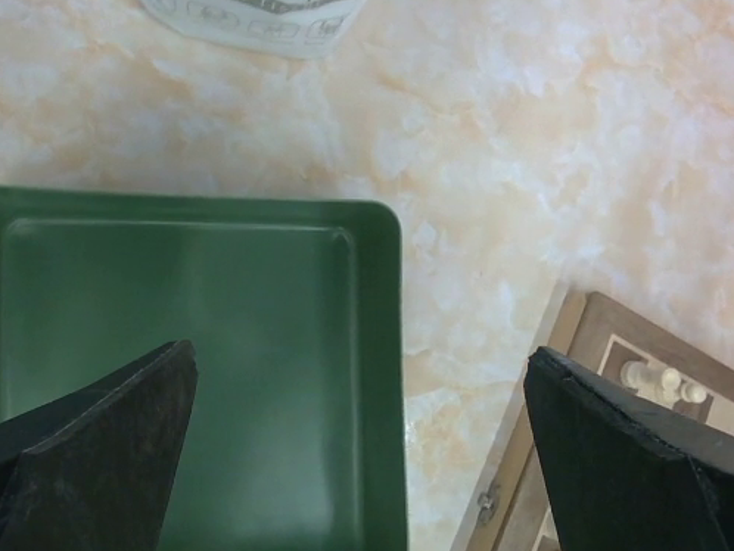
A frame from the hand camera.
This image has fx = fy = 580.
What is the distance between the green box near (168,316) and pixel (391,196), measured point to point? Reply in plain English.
Straight-line distance, the green box near (168,316) to pixel (391,196): 140 millimeters.
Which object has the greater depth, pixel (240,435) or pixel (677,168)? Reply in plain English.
Of pixel (240,435) and pixel (677,168), the one farther from the camera is pixel (677,168).
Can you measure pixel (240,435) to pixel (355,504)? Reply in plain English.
A string stretched from pixel (240,435) to pixel (355,504) would measure 75 millimeters.
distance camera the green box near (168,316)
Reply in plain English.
The green box near (168,316) has a depth from the camera of 287 millimeters.
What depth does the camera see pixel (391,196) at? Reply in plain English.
From where the picture was taken, pixel (391,196) is about 335 millimeters away.
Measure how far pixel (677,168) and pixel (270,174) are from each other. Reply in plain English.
Pixel (677,168) and pixel (270,174) sit about 291 millimeters from each other.
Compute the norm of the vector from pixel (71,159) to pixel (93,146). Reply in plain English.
Straight-line distance, pixel (71,159) to pixel (93,146): 12 millimeters.
